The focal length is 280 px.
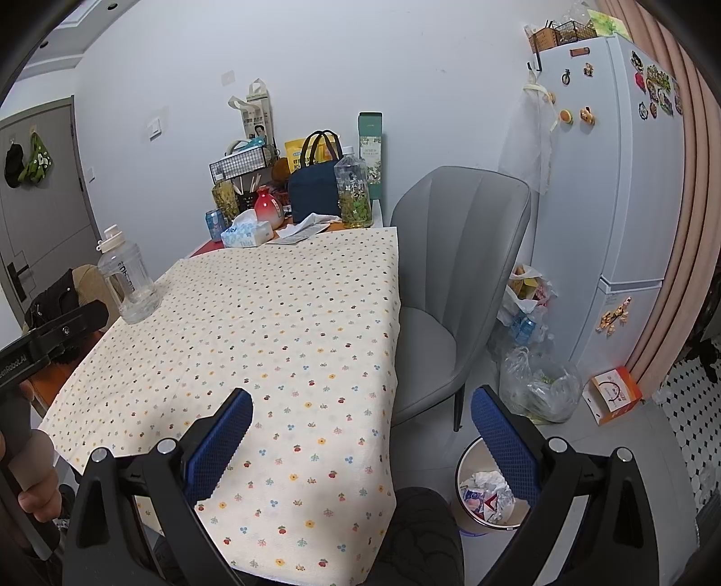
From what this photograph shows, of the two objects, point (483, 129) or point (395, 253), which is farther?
point (483, 129)

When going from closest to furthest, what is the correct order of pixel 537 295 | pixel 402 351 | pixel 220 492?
pixel 220 492
pixel 402 351
pixel 537 295

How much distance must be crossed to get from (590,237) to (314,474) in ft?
3.443

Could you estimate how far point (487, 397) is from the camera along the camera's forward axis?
9.7 centimetres

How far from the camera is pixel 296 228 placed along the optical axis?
799 mm

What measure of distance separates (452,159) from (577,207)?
0.541 meters

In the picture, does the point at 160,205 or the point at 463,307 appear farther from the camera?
the point at 160,205

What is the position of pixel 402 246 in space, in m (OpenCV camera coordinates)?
(0.133, -0.197, 0.855)

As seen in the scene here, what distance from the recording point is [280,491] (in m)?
0.207

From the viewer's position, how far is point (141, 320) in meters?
0.494

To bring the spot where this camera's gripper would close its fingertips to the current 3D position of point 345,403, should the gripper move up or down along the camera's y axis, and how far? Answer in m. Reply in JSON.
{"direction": "down", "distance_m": 0.066}

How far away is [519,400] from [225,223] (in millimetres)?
1266

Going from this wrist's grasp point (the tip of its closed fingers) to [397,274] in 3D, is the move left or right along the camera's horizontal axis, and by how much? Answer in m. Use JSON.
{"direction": "right", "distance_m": 0.074}

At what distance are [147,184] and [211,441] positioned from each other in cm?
164.5

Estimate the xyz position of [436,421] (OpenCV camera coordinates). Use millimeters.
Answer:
(302, 446, 1011)

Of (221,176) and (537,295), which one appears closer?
(221,176)

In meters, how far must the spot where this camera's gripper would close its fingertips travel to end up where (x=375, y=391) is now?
0.180

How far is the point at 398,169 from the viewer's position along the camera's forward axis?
1.020m

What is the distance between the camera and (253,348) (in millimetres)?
379

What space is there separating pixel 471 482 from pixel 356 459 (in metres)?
0.596

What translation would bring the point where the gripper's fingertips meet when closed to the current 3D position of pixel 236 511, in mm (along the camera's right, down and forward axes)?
(-116, 152, 57)

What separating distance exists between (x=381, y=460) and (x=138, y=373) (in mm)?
415

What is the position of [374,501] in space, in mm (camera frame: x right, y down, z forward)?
(13, 174, 207)

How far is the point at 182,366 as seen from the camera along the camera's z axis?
1.183 feet

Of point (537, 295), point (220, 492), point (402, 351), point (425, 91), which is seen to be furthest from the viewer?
point (537, 295)

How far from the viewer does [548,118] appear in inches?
26.89

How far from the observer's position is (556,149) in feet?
2.414
